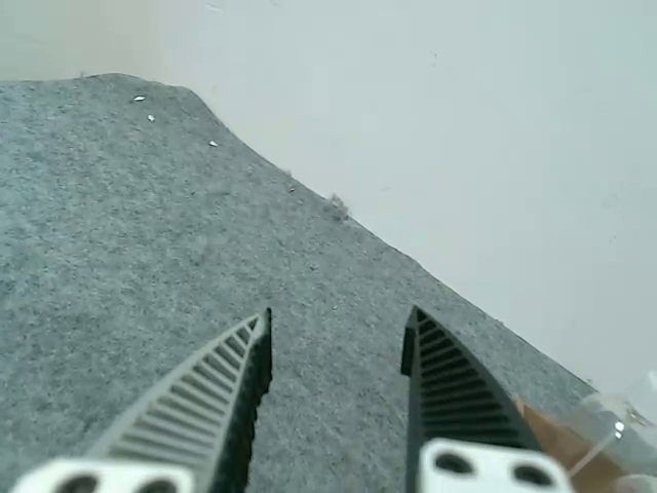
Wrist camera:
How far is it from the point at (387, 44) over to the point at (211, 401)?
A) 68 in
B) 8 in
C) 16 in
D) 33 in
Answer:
C
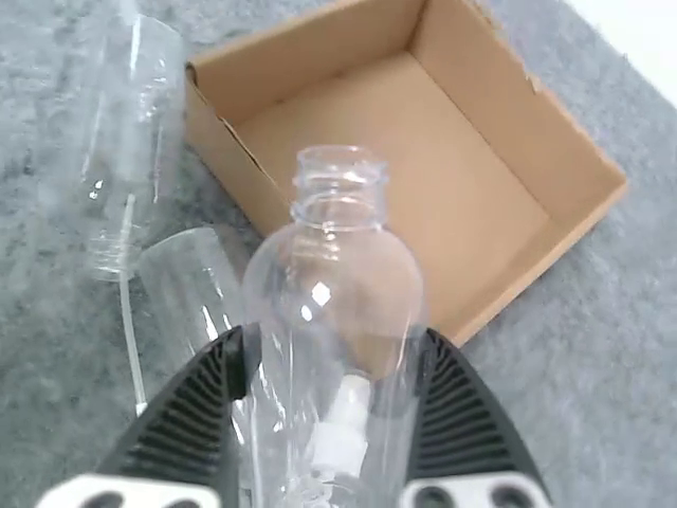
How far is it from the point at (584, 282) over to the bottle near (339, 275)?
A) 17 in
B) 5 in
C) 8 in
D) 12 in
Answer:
C
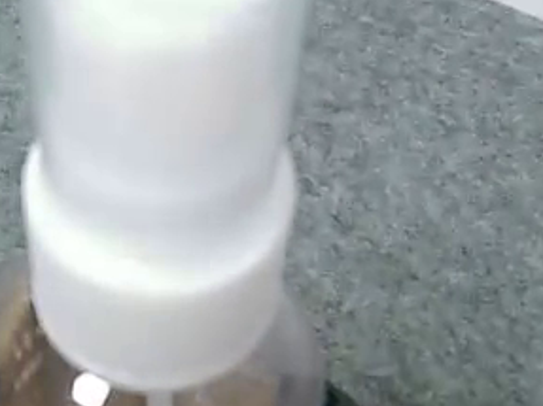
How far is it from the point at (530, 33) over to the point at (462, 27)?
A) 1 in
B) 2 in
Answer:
A
